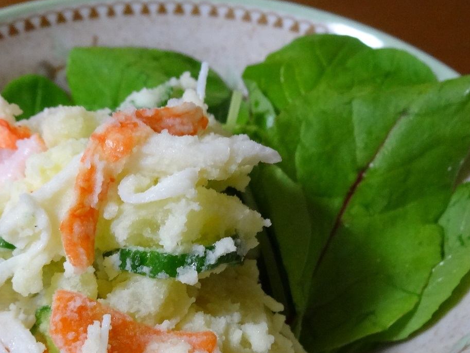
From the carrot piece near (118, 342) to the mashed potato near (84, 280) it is 1.5 centimetres.
